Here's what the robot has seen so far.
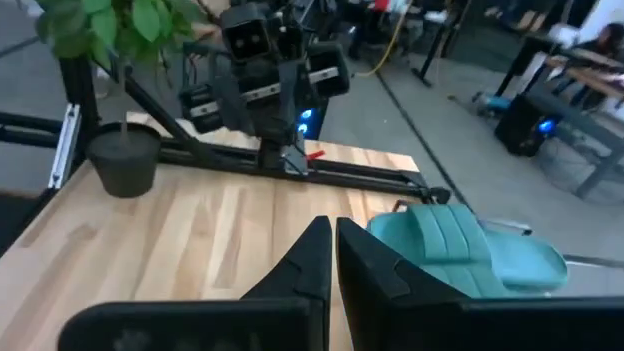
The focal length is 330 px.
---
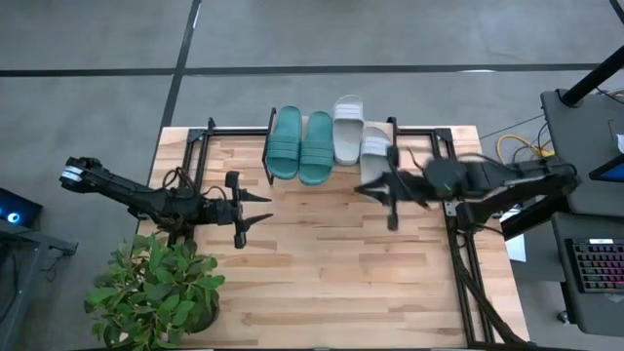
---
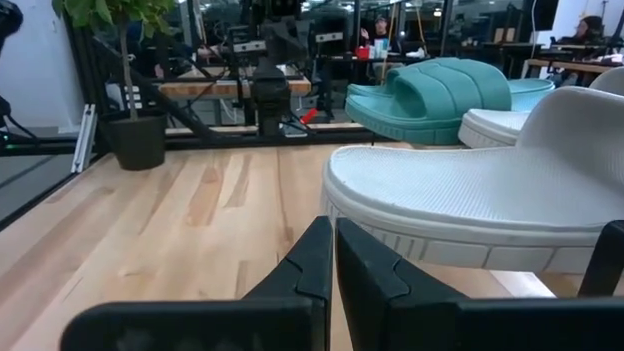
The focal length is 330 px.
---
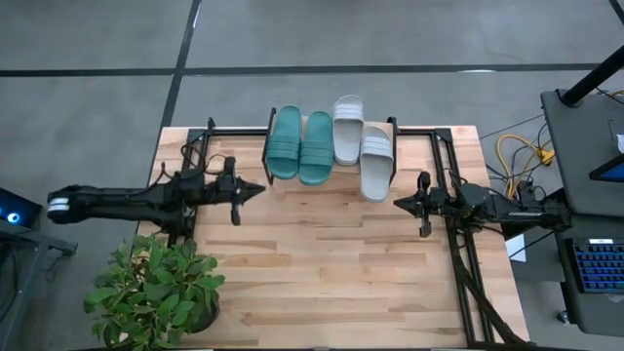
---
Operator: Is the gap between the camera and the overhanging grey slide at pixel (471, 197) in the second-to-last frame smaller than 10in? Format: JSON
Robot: {"value": true}
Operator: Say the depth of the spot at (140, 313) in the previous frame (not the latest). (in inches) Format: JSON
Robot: {"value_in": 1.4}
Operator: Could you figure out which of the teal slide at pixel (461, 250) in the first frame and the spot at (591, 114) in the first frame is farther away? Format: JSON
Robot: {"value": "spot at (591, 114) in the first frame"}
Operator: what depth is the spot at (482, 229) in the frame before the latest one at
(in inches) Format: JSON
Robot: {"value_in": 5.1}
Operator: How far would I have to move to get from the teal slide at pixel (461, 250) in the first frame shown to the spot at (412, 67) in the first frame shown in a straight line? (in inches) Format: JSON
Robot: {"value_in": 196.1}
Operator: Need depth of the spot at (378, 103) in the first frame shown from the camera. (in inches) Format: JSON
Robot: {"value_in": 140.6}
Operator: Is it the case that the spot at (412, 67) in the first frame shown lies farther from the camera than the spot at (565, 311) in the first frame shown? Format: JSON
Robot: {"value": true}
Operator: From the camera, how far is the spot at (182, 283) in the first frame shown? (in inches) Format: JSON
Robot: {"value_in": 18.8}
